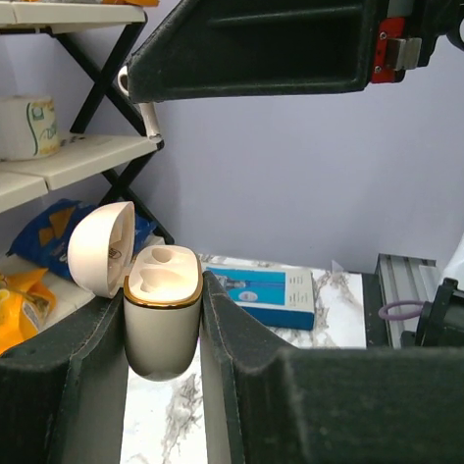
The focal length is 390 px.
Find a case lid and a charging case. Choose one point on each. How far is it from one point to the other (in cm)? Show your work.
Case lid: pixel (102, 238), depth ≈ 10.1 cm
Charging case: pixel (163, 286), depth ≈ 10.9 cm
Offset in the image plane ≈ 2.1 cm
Depth offset = 10.9 - 10.1 = 0.8 cm
Distance = sqrt(offset in the image plane^2 + depth offset^2) = sqrt(2.1^2 + 0.8^2) = 2.2 cm
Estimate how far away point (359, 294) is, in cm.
61.8
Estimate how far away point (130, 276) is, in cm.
11.3
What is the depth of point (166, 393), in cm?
46.7
